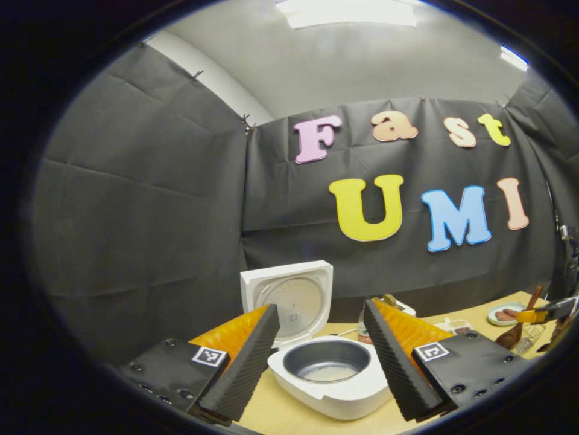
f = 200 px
The depth of the spot at (200,301) minus the depth of the spot at (304,341) comes out to 24 cm.
The depth of the spot at (430,90) minus the depth of the spot at (274,284) comes out to 98 cm.
The depth of the spot at (301,147) minus the depth of the spot at (357,170) comes out to 19 cm.
From where the picture was taken, the spot at (222,318) is about 77 cm away.
